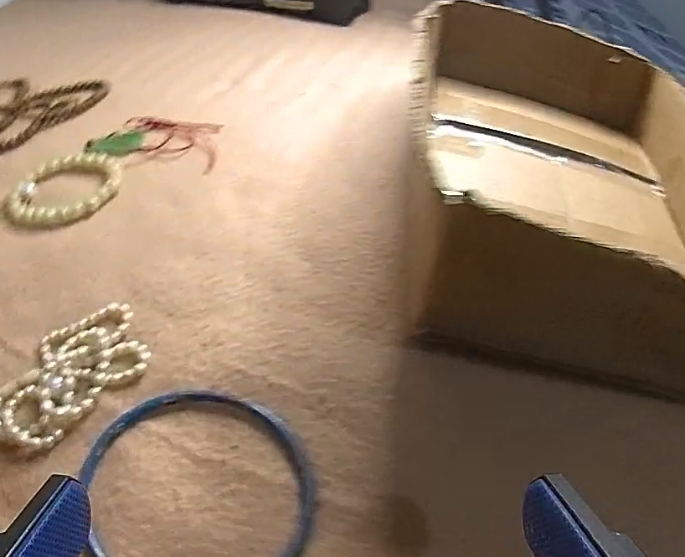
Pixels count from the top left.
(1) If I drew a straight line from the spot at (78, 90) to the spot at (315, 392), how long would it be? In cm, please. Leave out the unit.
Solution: 28.4
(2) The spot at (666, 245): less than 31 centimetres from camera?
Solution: Yes.
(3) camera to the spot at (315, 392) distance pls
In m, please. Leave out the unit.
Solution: 0.162
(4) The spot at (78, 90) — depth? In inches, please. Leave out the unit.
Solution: 12.2
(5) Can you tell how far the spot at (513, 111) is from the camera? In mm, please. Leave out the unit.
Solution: 314
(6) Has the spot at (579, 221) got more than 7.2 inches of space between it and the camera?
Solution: Yes.
